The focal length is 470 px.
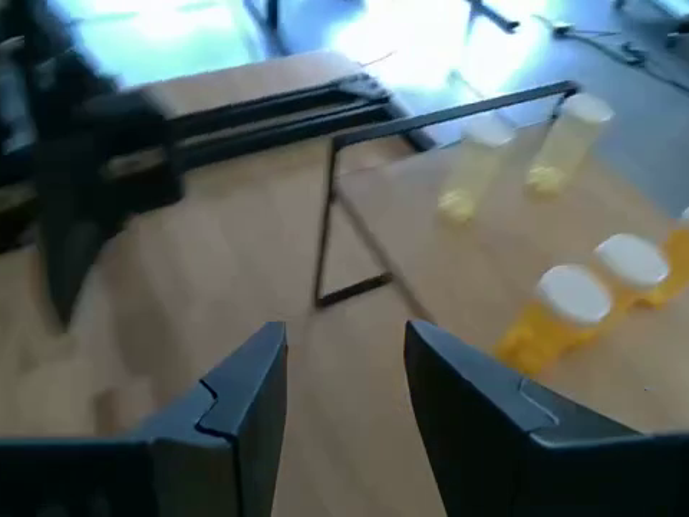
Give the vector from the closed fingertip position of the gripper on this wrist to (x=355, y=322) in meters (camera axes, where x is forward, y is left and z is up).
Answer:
(0.300, -0.007, -0.037)

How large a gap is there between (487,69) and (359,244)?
2265mm

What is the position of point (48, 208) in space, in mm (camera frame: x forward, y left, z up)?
(201, 135, 23)

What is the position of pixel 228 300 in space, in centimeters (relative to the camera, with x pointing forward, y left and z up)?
(40.5, 10.3, -3.7)

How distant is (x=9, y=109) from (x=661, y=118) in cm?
271.7

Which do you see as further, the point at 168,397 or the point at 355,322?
the point at 355,322

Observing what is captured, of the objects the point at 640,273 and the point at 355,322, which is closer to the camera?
the point at 640,273

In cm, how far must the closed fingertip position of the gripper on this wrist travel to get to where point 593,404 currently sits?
17.3

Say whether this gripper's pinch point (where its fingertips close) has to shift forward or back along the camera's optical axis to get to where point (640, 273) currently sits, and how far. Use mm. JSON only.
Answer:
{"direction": "forward", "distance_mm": 91}

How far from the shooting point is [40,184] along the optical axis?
19.9cm

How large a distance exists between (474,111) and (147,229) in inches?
12.41

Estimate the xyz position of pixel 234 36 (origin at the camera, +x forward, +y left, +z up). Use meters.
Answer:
(2.387, 0.578, 1.163)

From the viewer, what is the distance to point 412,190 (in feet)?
1.010

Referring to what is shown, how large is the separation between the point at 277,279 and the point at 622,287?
286 millimetres

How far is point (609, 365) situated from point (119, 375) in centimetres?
32.8

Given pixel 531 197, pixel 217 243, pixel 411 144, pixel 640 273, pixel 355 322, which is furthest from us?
pixel 411 144

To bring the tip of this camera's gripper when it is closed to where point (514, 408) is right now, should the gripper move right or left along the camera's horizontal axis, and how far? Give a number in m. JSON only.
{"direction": "right", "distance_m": 0.022}

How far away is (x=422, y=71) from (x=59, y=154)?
237.8cm

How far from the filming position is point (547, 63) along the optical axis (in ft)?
8.255

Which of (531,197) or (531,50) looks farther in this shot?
(531,50)

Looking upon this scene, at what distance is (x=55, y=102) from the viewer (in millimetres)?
204

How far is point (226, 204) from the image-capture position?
47.7cm

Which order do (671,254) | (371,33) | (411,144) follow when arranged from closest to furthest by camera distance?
(671,254) → (411,144) → (371,33)

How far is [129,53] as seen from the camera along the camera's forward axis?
7.162 ft

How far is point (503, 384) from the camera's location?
0.075m

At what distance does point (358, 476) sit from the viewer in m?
0.330

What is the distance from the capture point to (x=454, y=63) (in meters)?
2.432
